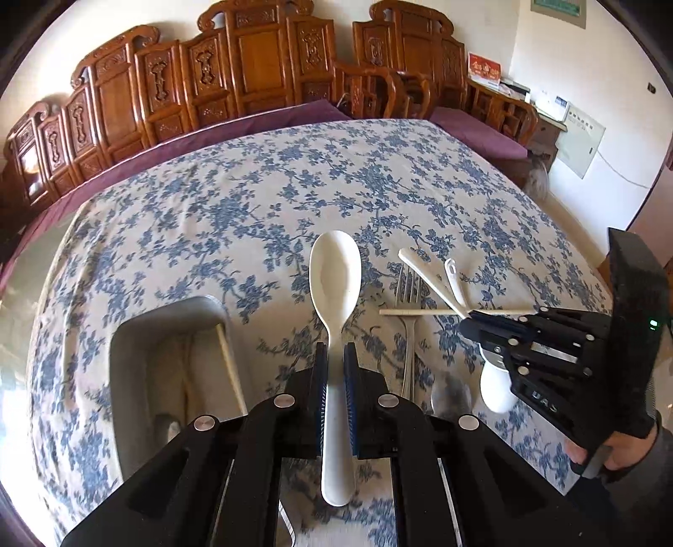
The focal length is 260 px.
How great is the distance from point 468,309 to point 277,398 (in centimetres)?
23.3

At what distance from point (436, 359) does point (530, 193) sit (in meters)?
1.710

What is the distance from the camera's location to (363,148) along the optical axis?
45.7 centimetres

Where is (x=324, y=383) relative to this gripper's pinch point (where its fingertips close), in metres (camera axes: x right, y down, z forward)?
(-0.004, 0.001, -0.039)

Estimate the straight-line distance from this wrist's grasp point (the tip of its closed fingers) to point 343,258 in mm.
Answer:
60

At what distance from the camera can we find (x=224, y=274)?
0.273 metres

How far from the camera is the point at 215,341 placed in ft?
0.732

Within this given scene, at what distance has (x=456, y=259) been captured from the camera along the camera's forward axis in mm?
293

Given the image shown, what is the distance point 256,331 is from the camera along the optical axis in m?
0.235

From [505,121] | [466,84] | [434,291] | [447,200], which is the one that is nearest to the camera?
[434,291]

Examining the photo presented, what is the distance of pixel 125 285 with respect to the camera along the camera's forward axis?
10.22 inches

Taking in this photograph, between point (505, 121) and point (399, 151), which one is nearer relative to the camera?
point (399, 151)

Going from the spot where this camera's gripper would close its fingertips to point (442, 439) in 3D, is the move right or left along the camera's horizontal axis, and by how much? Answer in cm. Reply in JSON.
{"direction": "right", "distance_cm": 3.3}

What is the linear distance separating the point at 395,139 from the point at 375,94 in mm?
381

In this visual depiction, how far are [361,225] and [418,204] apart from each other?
10.5 centimetres

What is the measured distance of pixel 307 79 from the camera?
2.952 ft

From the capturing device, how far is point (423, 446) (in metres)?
0.058

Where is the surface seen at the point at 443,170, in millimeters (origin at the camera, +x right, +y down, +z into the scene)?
(204, -219, 425)

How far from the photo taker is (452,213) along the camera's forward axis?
34.5cm

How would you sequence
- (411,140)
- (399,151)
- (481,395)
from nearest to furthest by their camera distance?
(481,395) < (399,151) < (411,140)

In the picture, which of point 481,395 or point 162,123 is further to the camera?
point 162,123

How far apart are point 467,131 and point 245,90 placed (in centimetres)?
97.0

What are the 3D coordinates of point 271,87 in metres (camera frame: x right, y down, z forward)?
(-0.290, -0.891, 0.882)

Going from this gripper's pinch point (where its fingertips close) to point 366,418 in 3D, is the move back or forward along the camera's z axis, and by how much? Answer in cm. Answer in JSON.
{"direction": "back", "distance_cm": 5.6}

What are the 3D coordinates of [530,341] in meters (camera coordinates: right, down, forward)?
(0.142, 0.040, 0.147)

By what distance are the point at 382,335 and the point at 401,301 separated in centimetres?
4.5

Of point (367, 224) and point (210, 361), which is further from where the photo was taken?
point (367, 224)
